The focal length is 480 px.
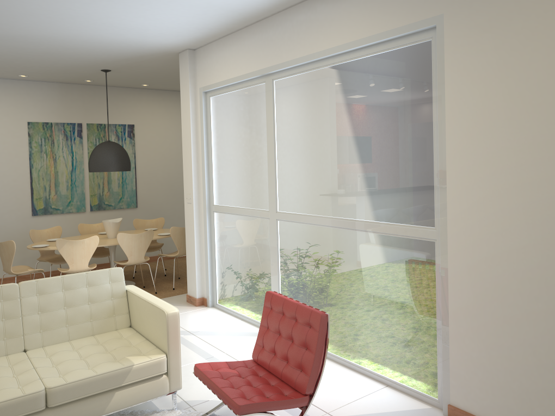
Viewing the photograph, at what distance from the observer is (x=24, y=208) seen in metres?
7.67

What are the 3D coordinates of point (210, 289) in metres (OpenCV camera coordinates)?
(-0.82, 1.00, 6.02)

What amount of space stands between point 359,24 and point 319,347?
2.41 meters

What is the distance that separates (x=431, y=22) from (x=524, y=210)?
137cm

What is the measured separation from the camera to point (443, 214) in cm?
323

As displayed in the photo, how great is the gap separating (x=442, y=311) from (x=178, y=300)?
3914 millimetres

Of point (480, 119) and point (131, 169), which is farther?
point (131, 169)

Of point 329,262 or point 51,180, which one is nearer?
point 329,262

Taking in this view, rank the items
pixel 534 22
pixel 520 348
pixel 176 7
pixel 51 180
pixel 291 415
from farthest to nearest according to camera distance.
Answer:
pixel 51 180
pixel 176 7
pixel 291 415
pixel 520 348
pixel 534 22

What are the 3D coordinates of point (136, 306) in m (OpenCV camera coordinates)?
(-1.13, 0.78, 3.90)

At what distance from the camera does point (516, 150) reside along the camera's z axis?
2.80 m

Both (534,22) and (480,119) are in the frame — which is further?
(480,119)

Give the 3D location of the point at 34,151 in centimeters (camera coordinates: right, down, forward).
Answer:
(-389, -91, 767)

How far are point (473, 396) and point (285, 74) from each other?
3.08m

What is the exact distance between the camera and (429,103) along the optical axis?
3.32 m

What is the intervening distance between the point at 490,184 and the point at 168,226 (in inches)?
279

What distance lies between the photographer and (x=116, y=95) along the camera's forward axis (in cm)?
841

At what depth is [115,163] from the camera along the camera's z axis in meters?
6.86

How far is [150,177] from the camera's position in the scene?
8.87 m

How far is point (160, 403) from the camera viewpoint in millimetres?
3664

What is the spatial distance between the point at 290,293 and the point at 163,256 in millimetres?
3045

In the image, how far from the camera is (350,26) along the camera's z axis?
12.3 ft

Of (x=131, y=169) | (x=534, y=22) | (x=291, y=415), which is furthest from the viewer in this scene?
(x=131, y=169)
